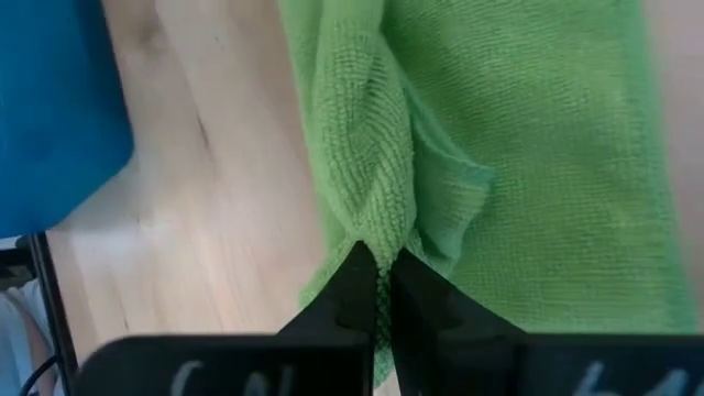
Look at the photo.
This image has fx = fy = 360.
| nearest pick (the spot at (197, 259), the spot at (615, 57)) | the spot at (615, 57) |
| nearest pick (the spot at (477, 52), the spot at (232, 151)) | the spot at (477, 52) |
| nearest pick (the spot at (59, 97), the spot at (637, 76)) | the spot at (637, 76) |
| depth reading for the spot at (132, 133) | 24cm |
